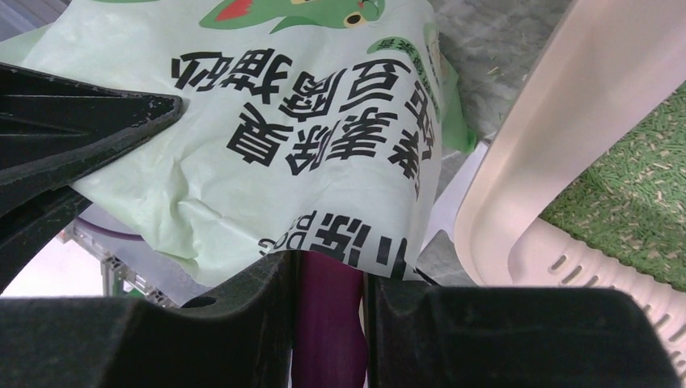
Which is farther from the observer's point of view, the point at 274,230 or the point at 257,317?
the point at 274,230

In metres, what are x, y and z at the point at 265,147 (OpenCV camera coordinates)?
(-0.033, -0.018, 0.138)

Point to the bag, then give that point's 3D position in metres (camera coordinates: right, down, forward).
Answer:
[267, 137], at (-0.033, -0.022, 0.140)

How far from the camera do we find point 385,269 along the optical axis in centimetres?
9.6

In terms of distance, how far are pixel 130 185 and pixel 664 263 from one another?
1.186 ft

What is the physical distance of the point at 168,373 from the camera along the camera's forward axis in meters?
0.041

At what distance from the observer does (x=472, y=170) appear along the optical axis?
309mm

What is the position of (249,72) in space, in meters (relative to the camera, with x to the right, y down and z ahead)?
(-0.043, -0.052, 0.150)

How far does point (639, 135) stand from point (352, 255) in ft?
0.822

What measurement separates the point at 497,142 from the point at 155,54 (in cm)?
18.8

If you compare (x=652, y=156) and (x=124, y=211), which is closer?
(x=124, y=211)

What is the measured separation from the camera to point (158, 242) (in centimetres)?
12.4

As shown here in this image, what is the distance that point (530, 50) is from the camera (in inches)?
9.84

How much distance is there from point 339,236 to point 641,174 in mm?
261

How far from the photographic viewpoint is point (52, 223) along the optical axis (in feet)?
0.434

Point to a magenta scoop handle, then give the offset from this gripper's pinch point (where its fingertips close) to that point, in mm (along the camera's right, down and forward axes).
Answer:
(328, 323), offset (-1, 20, -47)

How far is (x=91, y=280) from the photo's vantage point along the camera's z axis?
0.851 meters

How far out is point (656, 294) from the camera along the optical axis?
0.223 m
